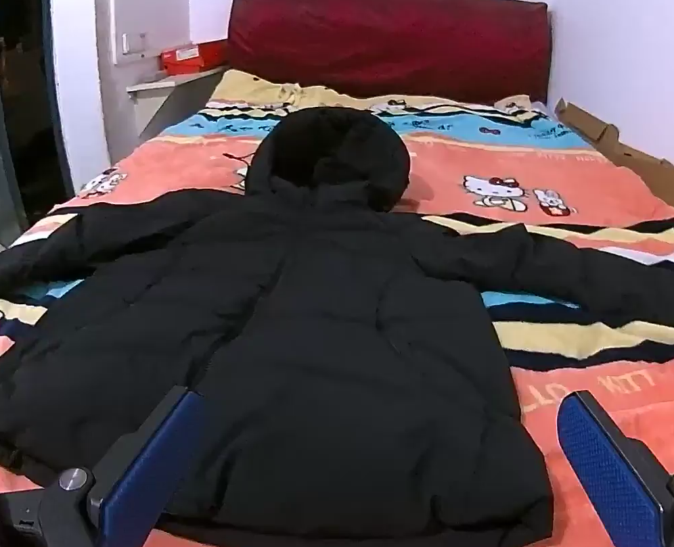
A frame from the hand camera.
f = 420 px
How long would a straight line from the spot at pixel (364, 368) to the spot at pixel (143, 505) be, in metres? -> Roughly 0.26 m
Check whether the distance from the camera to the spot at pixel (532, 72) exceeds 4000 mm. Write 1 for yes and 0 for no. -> 0
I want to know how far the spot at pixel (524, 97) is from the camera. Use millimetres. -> Roughly 1597 mm
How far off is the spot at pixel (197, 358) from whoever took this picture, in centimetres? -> Roughly 33 cm
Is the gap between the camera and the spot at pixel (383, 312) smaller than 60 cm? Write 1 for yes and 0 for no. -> 1
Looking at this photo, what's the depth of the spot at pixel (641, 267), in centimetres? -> Roughly 49 cm
